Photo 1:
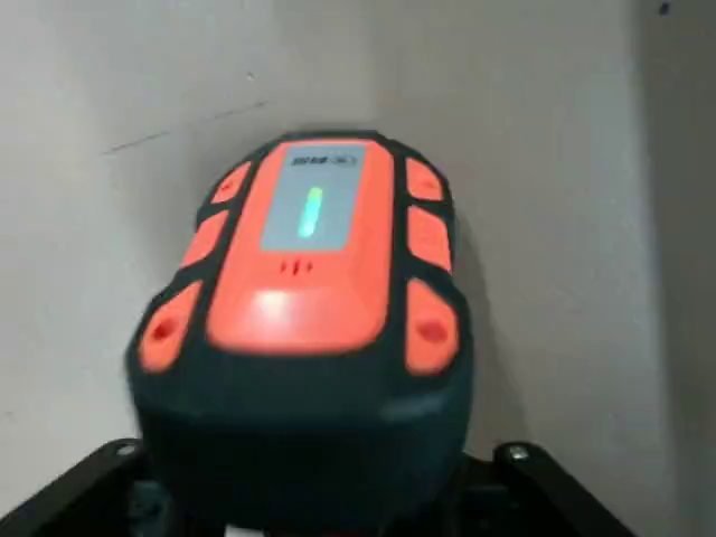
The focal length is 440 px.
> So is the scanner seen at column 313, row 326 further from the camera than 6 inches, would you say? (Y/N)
N.
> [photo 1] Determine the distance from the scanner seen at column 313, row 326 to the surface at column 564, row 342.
5.4 inches.
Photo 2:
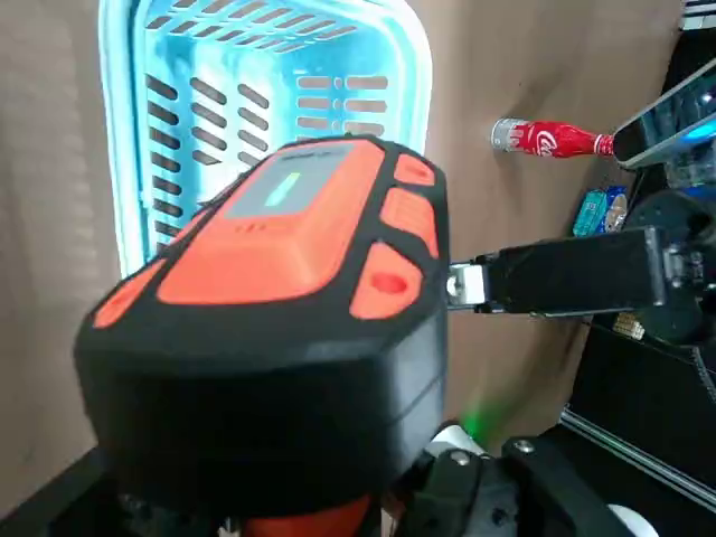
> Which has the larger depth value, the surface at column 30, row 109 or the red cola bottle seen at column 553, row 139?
The red cola bottle seen at column 553, row 139.
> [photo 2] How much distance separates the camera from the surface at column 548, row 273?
9.1 inches.
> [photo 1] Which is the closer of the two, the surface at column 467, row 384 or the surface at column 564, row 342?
The surface at column 467, row 384.
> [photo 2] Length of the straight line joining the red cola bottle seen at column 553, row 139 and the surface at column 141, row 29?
23.2 inches.
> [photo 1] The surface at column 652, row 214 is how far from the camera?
6.3 inches.
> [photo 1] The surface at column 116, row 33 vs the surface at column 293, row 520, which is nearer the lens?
The surface at column 293, row 520.
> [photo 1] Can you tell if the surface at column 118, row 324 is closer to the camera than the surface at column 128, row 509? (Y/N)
N.
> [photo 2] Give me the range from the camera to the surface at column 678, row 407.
45.9 inches.
